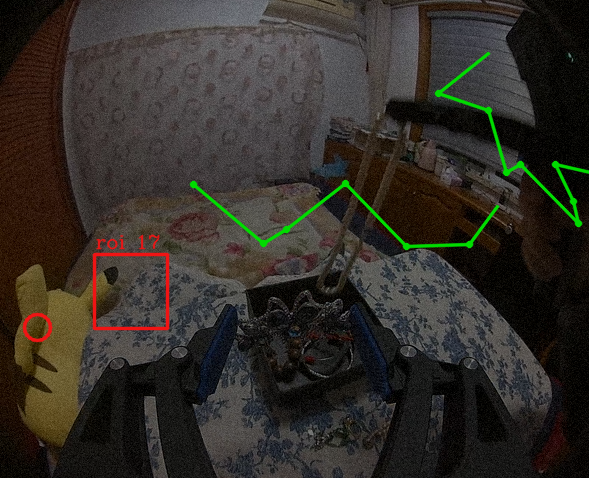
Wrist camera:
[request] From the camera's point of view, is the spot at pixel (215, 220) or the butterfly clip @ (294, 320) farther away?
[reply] The spot at pixel (215, 220).
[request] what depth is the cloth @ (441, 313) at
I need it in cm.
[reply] ~30.7 centimetres.
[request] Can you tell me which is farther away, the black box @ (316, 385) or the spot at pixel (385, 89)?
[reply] The spot at pixel (385, 89).
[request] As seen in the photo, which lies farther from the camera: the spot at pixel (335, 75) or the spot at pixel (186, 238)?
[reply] The spot at pixel (335, 75).
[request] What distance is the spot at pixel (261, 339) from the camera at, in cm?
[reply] ~10.9 centimetres.
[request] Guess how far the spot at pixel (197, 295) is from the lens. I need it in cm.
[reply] ~59.3 centimetres.
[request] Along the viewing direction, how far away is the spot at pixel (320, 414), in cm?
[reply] ~18.9 centimetres.
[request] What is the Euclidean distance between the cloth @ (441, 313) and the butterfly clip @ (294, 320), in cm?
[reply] ~32.2 centimetres.
